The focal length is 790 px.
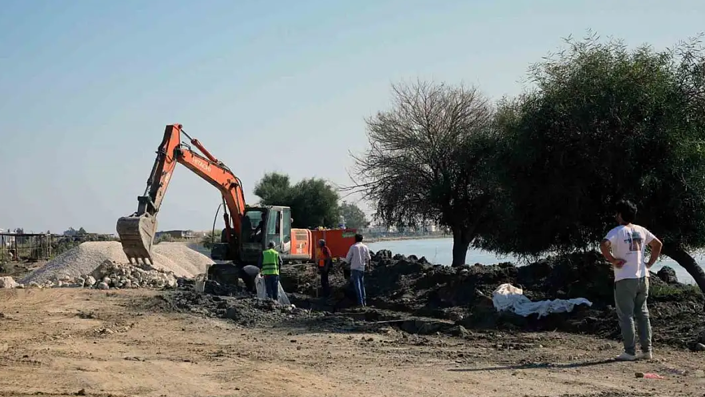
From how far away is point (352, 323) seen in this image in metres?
13.9

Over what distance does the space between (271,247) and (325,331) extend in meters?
5.85

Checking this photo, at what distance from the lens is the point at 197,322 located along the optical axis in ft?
47.2

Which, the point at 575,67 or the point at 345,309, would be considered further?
the point at 345,309

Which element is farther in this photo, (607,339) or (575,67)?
(575,67)

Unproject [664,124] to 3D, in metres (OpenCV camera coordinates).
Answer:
(5.36, -1.27, 13.59)

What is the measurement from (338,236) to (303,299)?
6884 mm

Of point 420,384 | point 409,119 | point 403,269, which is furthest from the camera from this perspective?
point 409,119

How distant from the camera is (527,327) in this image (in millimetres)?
13053

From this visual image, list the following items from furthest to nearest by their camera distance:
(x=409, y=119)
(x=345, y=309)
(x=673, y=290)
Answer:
(x=409, y=119) > (x=345, y=309) > (x=673, y=290)

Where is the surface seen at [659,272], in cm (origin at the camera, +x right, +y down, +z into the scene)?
(657, 159, 1693)

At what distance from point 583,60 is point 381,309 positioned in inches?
297

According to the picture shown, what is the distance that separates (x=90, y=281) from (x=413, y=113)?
1212cm

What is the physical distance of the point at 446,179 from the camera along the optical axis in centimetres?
2618

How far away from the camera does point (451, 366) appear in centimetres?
921

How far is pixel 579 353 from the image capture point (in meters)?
10.1

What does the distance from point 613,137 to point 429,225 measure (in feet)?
46.9

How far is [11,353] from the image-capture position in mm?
10071

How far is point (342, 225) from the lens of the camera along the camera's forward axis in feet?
118

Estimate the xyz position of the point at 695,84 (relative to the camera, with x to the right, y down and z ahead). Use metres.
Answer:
(6.09, -2.02, 14.05)

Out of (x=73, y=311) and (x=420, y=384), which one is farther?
(x=73, y=311)

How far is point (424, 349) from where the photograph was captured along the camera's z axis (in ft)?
35.0

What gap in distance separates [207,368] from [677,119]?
9.20 m
